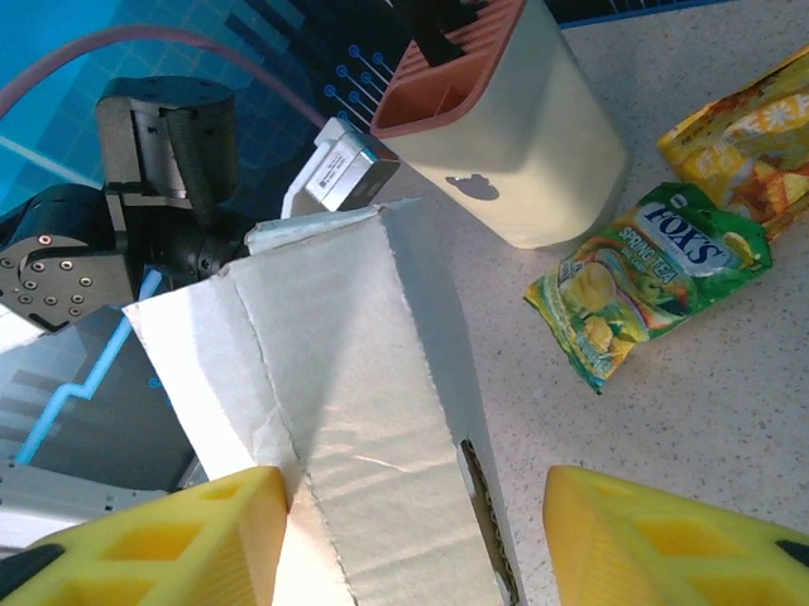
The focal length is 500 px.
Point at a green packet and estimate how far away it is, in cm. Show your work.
Position in the image: (678, 253)
Edges: (558, 341), (732, 213)
Apparent size = √((732 − 558)² + (341 − 213)²) = 216 px
Physical size ≈ 15.9 cm
Distance from the camera = focal length × physical size / apparent size = 500 × 15.9 / 216 = 36.8 cm
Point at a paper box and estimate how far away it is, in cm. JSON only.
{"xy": [316, 360], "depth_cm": 9.1}
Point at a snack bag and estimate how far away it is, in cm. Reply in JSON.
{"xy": [742, 148], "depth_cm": 36.0}
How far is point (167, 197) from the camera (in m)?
0.280
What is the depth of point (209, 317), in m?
0.093
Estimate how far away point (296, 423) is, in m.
0.092
